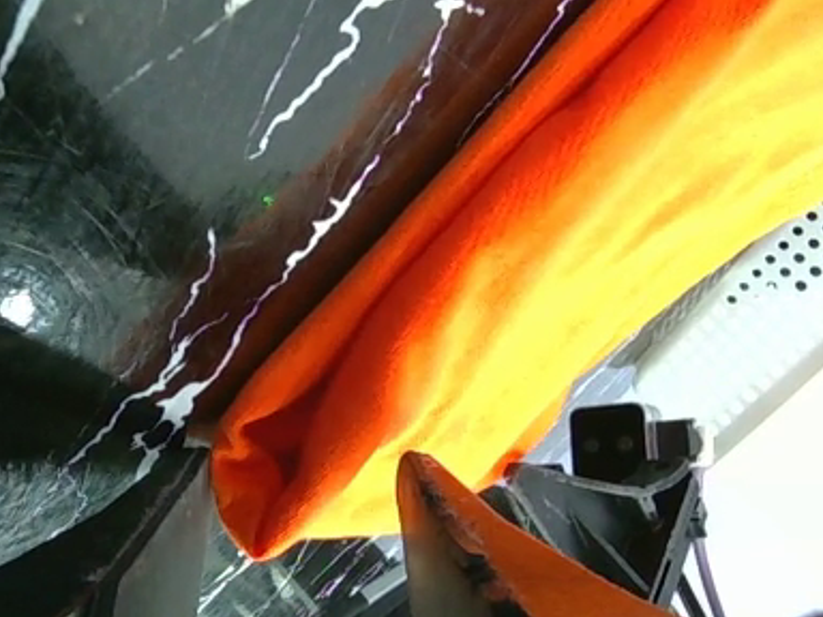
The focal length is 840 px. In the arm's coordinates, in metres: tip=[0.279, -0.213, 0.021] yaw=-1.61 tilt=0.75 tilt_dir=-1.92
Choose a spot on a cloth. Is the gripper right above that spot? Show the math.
Cloth: pixel (802, 3)
Spot straight below the gripper: (296, 467)
Gap right in the picture ≈ 0.112 m
Gap up in the picture ≈ 0.044 m
Picture right, in the arm's axes = (cos(yaw), sin(yaw)) = (cos(-1.61), sin(-1.61)) = (-0.039, -0.999)
Picture up, in the arm's axes = (-sin(yaw), cos(yaw)) = (0.999, -0.039)
Move = gap right × picture right + gap up × picture up = 0.112 × (-0.039, -0.999) + 0.044 × (0.999, -0.039) = (0.040, -0.114) m
New position = tip + move = (0.279, -0.213) + (0.040, -0.114) = (0.319, -0.327) m
Distance to move = √(0.040² + (-0.114)²) = 0.121 m
Lined up (within 0.02 m)? 0.121 ≥ 0.02, so no
